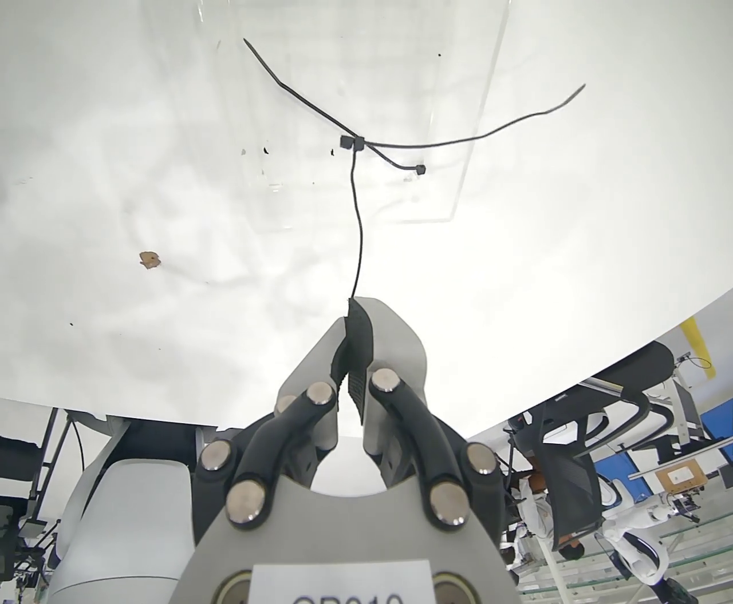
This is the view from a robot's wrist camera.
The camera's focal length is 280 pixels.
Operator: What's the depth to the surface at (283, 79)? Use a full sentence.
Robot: The z-distance from the camera to the surface at (283, 79) is 11.6 centimetres.
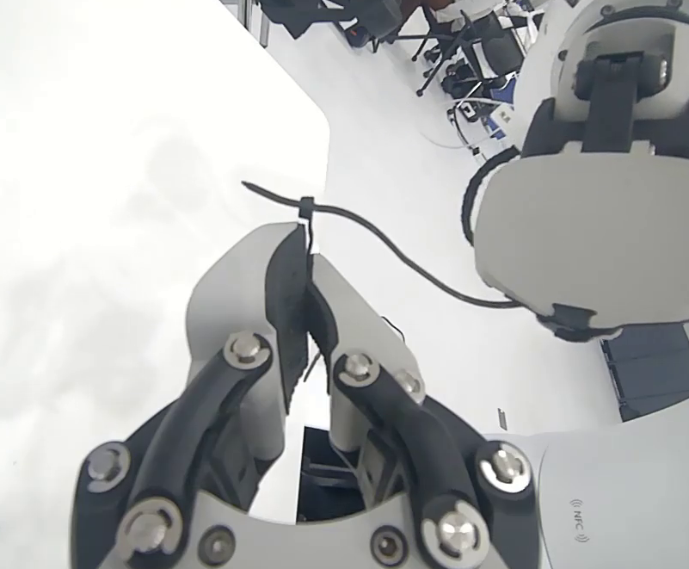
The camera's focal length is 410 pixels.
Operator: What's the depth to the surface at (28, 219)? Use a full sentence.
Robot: The z-distance from the camera to the surface at (28, 219) is 24.7 centimetres.
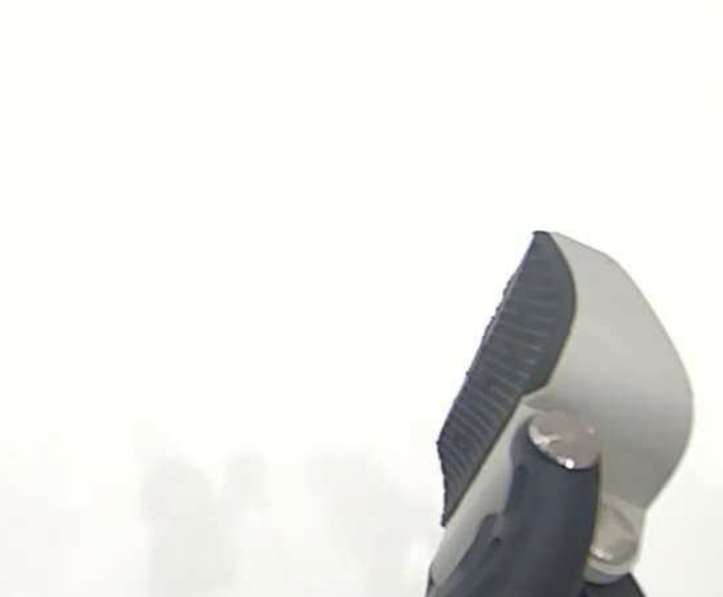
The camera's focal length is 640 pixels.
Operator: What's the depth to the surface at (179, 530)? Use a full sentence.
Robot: The z-distance from the camera to the surface at (179, 530) is 26.0 centimetres.
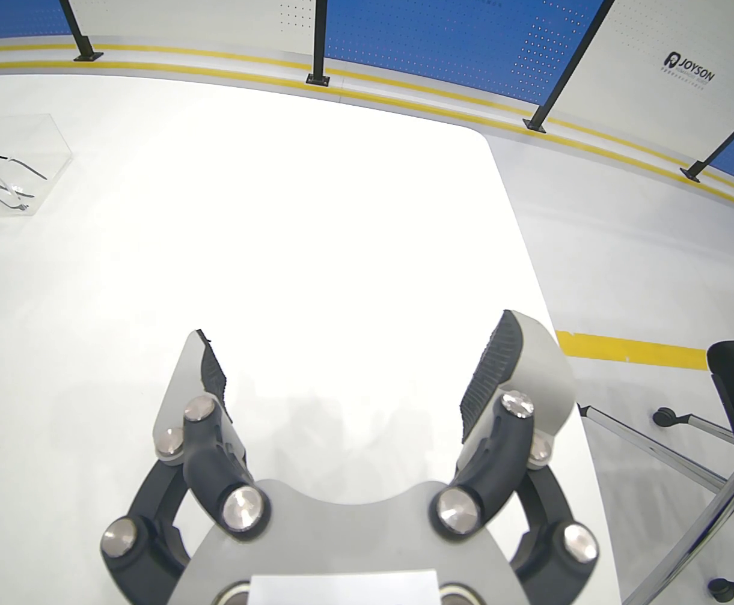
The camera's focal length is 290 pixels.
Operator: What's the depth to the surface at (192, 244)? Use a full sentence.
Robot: The z-distance from the camera to the surface at (192, 244) is 24.1 centimetres.
